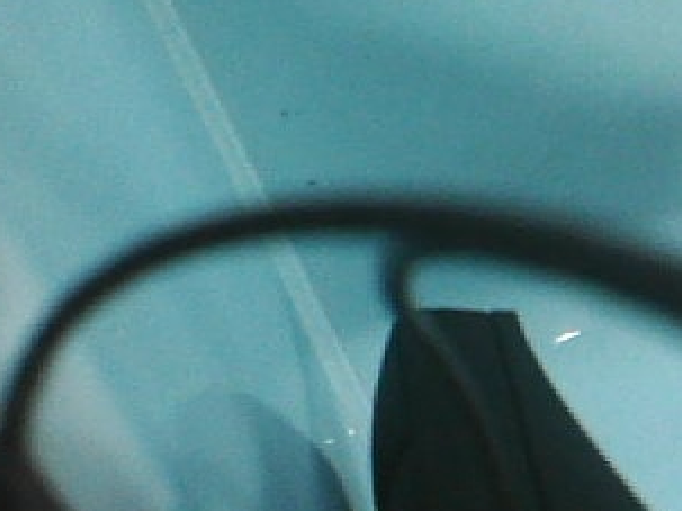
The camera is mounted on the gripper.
Input: Which lies at the greater depth: the spot at x=246, y=273 or the spot at x=154, y=352?
Output: the spot at x=246, y=273
Input: Which is nearer to us in this shot, the spot at x=347, y=309 or the spot at x=253, y=509?
Output: the spot at x=253, y=509
Input: Quick sanity check: the spot at x=331, y=334 more than 0.074 metres out from the camera?
Output: yes
Input: From where this photo was taken, how far away is the spot at x=295, y=395?
Output: 0.144 metres
